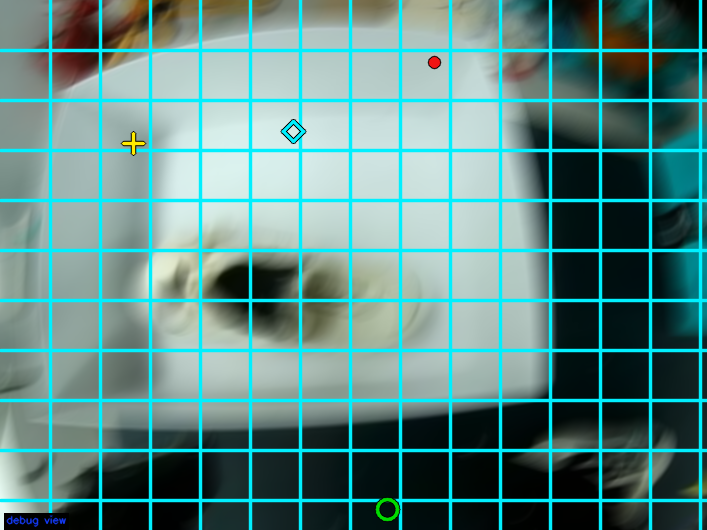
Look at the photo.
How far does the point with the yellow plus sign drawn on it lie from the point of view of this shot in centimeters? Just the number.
35.4
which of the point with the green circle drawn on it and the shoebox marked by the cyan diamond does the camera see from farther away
shoebox marked by the cyan diamond
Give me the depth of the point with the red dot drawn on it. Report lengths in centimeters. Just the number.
28.8
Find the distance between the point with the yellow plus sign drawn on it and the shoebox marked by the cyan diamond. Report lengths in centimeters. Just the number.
19.7
